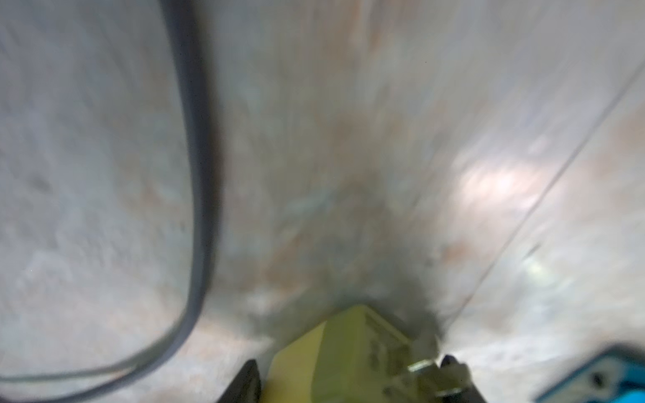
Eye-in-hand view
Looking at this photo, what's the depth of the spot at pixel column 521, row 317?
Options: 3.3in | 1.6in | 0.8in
3.3in
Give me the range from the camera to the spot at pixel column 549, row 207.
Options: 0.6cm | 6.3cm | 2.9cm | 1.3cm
6.3cm
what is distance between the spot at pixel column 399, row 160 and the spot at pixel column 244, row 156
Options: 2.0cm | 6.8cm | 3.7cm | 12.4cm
3.7cm
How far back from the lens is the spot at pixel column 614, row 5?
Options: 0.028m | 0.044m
0.044m
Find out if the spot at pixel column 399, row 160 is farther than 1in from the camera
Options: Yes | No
Yes
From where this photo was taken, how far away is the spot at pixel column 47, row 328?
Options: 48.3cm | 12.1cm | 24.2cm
12.1cm
